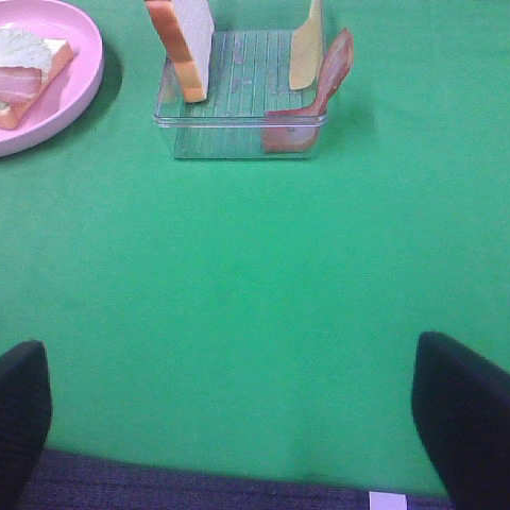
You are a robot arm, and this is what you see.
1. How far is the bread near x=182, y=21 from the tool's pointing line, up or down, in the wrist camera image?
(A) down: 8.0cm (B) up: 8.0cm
B
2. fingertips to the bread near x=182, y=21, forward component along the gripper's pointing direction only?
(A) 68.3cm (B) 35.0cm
B
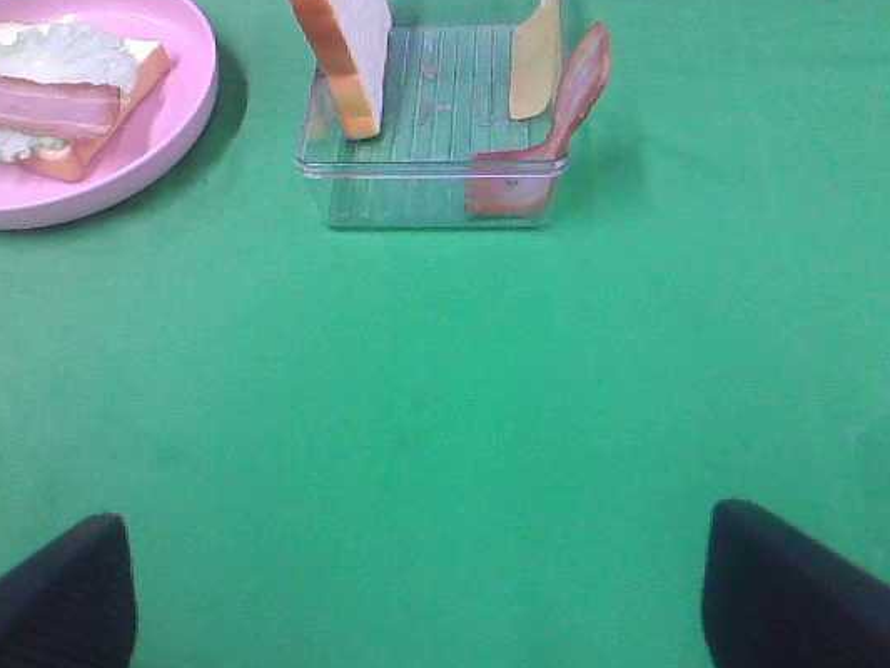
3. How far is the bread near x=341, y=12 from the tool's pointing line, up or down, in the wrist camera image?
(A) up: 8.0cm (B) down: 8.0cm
A
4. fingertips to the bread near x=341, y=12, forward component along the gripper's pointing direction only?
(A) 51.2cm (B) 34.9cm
B
